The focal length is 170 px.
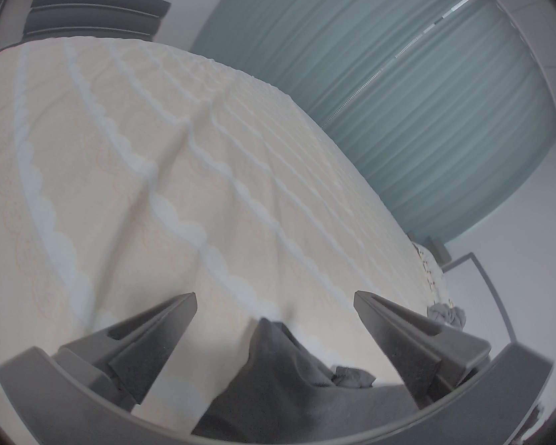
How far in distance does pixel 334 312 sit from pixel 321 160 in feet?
1.39

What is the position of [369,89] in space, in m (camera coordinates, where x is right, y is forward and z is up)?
(0.719, 1.021, 1.015)

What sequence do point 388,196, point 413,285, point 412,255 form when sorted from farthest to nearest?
point 388,196, point 412,255, point 413,285

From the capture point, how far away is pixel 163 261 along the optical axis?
0.09 m

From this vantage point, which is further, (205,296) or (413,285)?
(413,285)

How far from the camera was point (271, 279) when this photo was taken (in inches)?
5.63

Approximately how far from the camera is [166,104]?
152 millimetres

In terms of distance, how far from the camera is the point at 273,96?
0.61 m

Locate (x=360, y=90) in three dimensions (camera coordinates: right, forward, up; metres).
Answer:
(0.656, 1.048, 1.018)

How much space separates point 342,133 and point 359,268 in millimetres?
1353

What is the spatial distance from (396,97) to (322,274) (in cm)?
154.8

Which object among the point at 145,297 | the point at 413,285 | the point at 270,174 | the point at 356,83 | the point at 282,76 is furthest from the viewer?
the point at 282,76

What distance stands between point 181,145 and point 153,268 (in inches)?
4.64

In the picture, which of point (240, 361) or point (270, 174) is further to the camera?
point (270, 174)

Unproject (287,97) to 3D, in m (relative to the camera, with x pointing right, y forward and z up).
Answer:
(0.063, 0.946, 0.800)

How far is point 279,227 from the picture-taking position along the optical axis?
0.19m

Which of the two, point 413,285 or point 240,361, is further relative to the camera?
point 413,285

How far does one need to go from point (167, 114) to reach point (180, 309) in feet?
0.62

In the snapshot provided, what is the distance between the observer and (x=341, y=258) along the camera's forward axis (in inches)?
9.73

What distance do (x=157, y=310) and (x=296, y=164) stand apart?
31.5 centimetres

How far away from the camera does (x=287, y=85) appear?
3.966 feet

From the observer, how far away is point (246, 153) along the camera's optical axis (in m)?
0.22

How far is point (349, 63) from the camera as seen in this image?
3.147 ft
